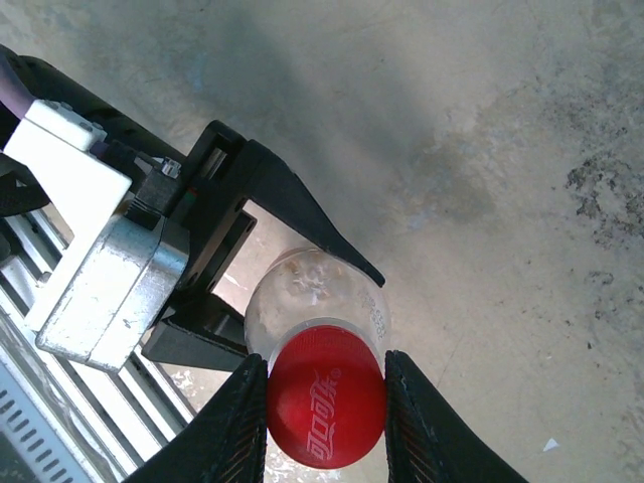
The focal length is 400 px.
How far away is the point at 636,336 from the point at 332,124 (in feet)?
1.03

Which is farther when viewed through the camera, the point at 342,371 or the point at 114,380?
the point at 114,380

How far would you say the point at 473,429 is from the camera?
341mm

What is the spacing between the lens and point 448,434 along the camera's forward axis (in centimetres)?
5.8

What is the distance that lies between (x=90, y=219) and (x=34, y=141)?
24mm

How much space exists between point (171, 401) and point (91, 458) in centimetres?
9.2

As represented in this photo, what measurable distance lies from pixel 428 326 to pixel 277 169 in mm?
234

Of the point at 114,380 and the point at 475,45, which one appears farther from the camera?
the point at 114,380

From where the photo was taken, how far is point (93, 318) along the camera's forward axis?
0.342 feet

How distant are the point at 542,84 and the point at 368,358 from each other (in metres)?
0.33

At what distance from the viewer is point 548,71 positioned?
0.33 m

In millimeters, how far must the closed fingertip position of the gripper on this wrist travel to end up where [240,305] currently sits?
258

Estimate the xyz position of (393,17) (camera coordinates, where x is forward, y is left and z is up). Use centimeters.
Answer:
(32.8, -6.0, 18.6)

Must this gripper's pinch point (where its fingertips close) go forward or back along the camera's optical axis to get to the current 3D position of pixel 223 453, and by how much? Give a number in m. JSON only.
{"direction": "back", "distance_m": 0.039}

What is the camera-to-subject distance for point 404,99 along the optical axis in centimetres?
33.1

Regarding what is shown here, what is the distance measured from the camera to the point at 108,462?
1.159ft

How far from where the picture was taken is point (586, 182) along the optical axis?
0.33 metres

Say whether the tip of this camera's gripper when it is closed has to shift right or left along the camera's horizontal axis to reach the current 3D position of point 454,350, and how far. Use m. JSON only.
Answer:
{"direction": "right", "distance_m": 0.112}

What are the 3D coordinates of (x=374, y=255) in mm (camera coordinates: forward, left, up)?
(337, -45, -14)

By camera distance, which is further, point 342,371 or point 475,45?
point 475,45

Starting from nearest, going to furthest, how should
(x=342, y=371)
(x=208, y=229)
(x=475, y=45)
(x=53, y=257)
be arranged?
(x=342, y=371), (x=208, y=229), (x=475, y=45), (x=53, y=257)

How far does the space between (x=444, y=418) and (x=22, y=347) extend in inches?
16.33

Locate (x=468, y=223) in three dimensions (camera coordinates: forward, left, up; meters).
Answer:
(0.333, -0.124, 0.013)

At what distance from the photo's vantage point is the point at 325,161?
335 millimetres

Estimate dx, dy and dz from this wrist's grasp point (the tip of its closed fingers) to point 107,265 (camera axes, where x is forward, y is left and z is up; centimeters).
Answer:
(0.7, 5.8, 2.6)

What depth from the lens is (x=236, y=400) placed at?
6.9 centimetres

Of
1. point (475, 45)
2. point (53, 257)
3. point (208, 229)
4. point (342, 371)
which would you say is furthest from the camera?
point (53, 257)
